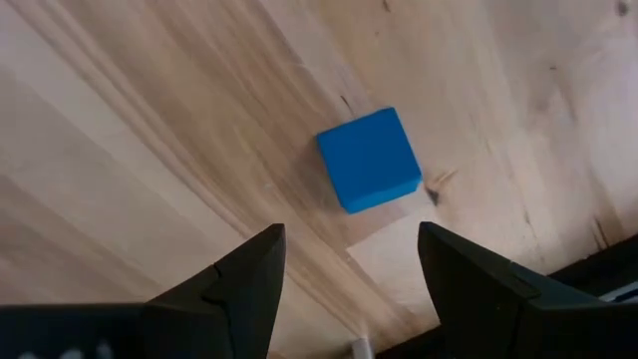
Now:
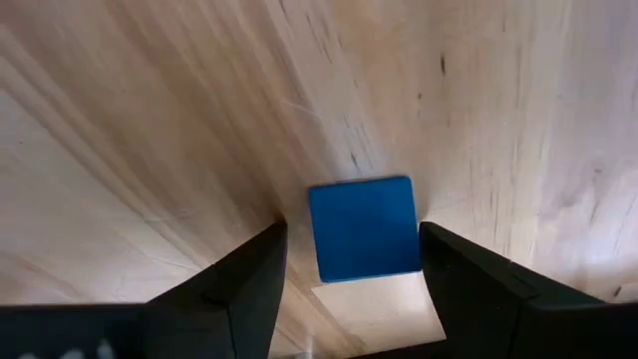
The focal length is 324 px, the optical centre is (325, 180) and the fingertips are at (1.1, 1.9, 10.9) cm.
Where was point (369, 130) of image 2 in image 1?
[348, 71]
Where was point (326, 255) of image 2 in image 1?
[345, 191]
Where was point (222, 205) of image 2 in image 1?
[253, 166]
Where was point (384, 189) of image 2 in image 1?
[375, 123]
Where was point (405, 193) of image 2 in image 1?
[394, 123]
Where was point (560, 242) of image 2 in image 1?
[557, 152]
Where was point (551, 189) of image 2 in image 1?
[521, 99]
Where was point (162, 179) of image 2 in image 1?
[206, 149]
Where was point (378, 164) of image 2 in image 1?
[364, 100]
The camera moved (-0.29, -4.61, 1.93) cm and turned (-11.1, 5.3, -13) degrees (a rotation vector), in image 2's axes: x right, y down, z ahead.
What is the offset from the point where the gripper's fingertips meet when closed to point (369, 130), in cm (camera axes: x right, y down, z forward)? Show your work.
In image 1: (348, 71)
Lens distortion: small
Corrected for the turn = (348, 71) rotated by (11.1, -5.3, 13) degrees = (352, 2)
Shift in y = 2 - 130 = -128 px
Pixels from centre = 2 - 180 = -178 px
Depth = (focal length · move down - pixels from centre · move ahead) / shift = (324 · (-4.61) - (-178) · 1.93) / (-128) = (-1493.64 - (-343.54)) / (-128) = -1150.1 / (-128) = 9.0 cm
Right of the camera = (x - centre x) · depth / focal length = (369 - 325) · 9.0 / 324 = 1.2 cm
Down from the camera = (y - centre y) · depth / focal length = (130 - 180) · 9.0 / 324 = -1.4 cm
Offset = (right, down, depth) - fingertips = (1.2, -1.4, 9.0) - (1.1, 1.9, 10.9) = (0.1, -3.3, -1.9) cm
If I closed now, would that point be between the fingertips? no
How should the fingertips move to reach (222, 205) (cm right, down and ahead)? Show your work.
In image 1: (253, 166)
Lens distortion: small
Corrected for the turn = (253, 166) rotated by (11.1, -5.3, 13) degrees = (231, 81)
Shift in y = 81 - 205 = -124 px
Pixels from centre = 81 - 180 = -99 px
Depth = (focal length · move down - pixels from centre · move ahead) / shift = (324 · (-4.61) - (-99) · 1.93) / (-124) = (-1493.64 - (-191.07)) / (-124) = -1302.57 / (-124) = 10.5 cm
Right of the camera = (x - centre x) · depth / focal length = (222 - 325) · 10.5 / 324 = -3.3 cm
Down from the camera = (y - centre y) · depth / focal length = (205 - 180) · 10.5 / 324 = 0.8 cm
Offset = (right, down, depth) - fingertips = (-3.3, 0.8, 10.5) - (1.1, 1.9, 10.9) = (-4.4, -1.1, -0.4) cm
If I closed now, would that point be between the fingertips? maybe
